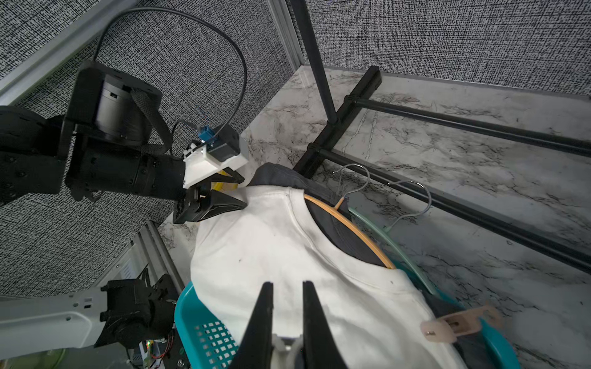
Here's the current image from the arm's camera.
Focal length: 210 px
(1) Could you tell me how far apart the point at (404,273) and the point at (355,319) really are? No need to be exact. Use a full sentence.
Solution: The point at (355,319) lies at a distance from the point at (404,273) of about 7cm.
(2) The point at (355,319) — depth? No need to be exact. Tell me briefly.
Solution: The depth at the point at (355,319) is 23cm.
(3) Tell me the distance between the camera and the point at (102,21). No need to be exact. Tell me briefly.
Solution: The point at (102,21) appears at a camera distance of 42cm.
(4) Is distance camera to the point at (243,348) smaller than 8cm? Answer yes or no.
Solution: yes
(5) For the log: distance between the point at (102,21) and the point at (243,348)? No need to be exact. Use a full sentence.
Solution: The actual distance between the point at (102,21) and the point at (243,348) is close to 63cm.
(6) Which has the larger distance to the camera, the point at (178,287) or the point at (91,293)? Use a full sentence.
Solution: Checking the point at (178,287) against the point at (91,293), the farther from the camera turns out to be the point at (178,287).
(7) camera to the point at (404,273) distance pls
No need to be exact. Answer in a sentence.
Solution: The distance between the camera and the point at (404,273) comes out to 23cm.
